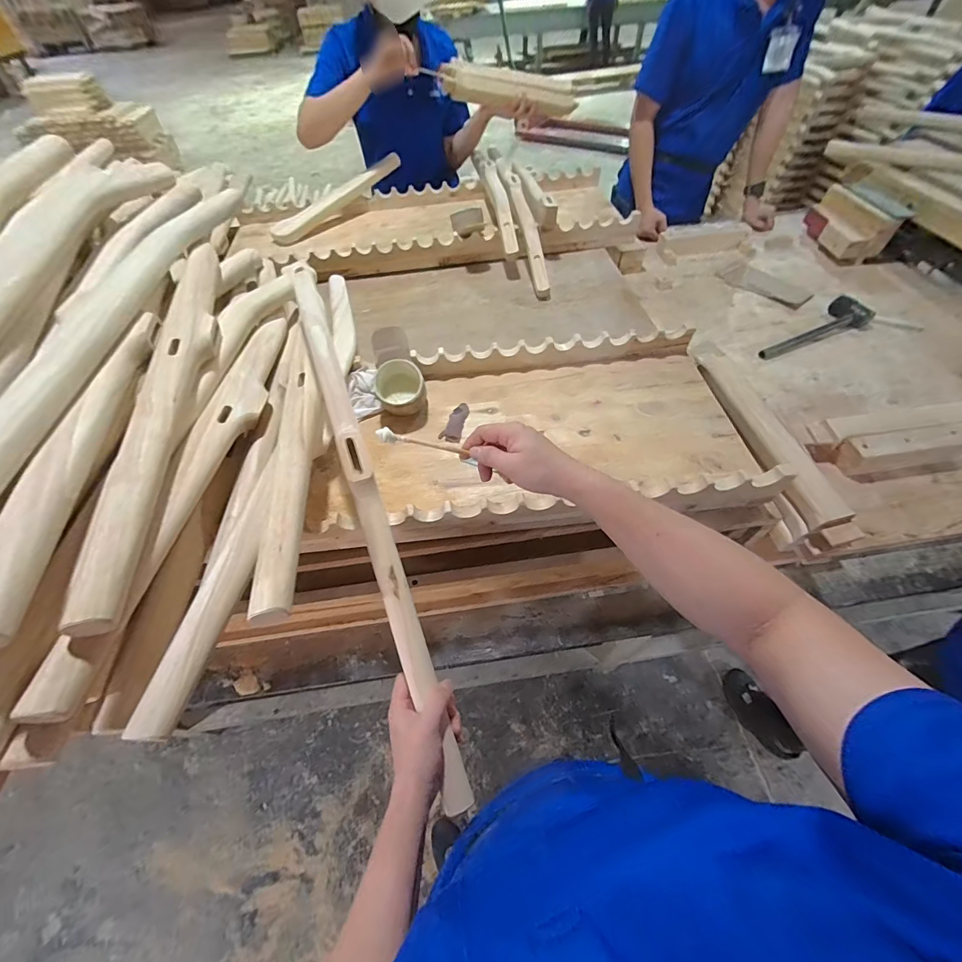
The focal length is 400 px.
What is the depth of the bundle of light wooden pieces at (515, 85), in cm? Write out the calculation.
Edge pixels: (437, 77), (577, 102)
Real size ≈ 38.6 cm
Size in pixels = √((577 − 437)² + (102 − 77)²) = 142 px
Depth = focal length × real size ÷ size in pixels = 400 × 38.6 ÷ 142 = 108.7 cm
